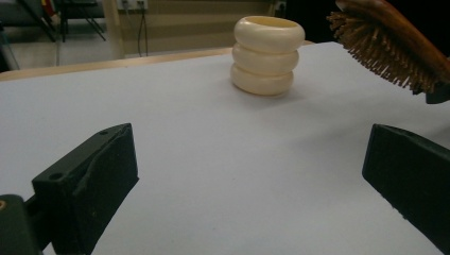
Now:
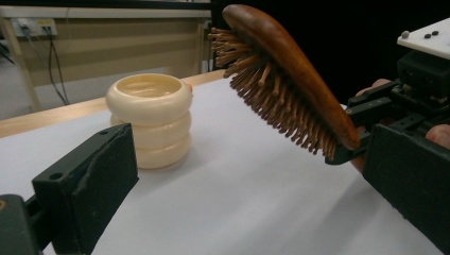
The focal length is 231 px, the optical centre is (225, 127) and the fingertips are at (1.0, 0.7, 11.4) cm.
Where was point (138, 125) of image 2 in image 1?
[257, 51]
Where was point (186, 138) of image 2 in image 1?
[290, 76]
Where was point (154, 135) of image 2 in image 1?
[269, 62]
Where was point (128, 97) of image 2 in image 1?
[255, 25]
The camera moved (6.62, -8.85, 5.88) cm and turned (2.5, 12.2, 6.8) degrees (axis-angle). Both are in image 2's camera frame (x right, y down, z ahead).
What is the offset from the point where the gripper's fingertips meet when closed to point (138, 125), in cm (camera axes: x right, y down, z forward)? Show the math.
Match in image 1: (257, 51)
Lens distortion: small
Without the rotation = (257, 51) rotated by (-2.5, -12.2, -6.8) degrees = (199, 62)
Disparity in y = 62 − 125 = -63 px
Pixels from centre = 62 − 127 = -65 px
Depth = (focal length × move down − pixels from centre × move ahead) ÷ disparity = (231 × (-8.85) − (-65) × 5.88) ÷ (-63) = (-2044.35 − (-382.2)) ÷ (-63) = -1662.15 ÷ (-63) = 26.4 cm
Right of the camera = (x − centre x) × depth ÷ focal length = (138 − 225) × 26.4 ÷ 231 = -9.9 cm
Down from the camera = (y − centre y) × depth ÷ focal length = (125 − 127) × 26.4 ÷ 231 = -0.2 cm
Offset = (right, down, depth) − fingertips = (-9.9, -0.2, 26.4) − (1.0, 0.7, 11.4) = (-10.9, -0.9, 15.0) cm
Would closing now pinch that exact spot? no
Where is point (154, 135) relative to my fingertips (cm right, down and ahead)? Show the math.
Match in image 1: (269, 62)
Lens distortion: small
Without the rotation = (269, 62) rotated by (-2.5, -12.2, -6.8) degrees = (212, 72)
Disparity in y = 72 − 135 = -63 px
Pixels from centre = 72 − 127 = -55 px
Depth = (focal length × move down − pixels from centre × move ahead) ÷ disparity = (231 × (-8.85) − (-55) × 5.88) ÷ (-63) = (-2044.35 − (-323.4)) ÷ (-63) = -1720.95 ÷ (-63) = 27.3 cm
Right of the camera = (x − centre x) × depth ÷ focal length = (154 − 225) × 27.3 ÷ 231 = -8.4 cm
Down from the camera = (y − centre y) × depth ÷ focal length = (135 − 127) × 27.3 ÷ 231 = 0.9 cm
Offset = (right, down, depth) − fingertips = (-8.4, 0.9, 27.3) − (1.0, 0.7, 11.4) = (-9.4, 0.2, 15.9) cm
Would closing now pinch that exact spot? no
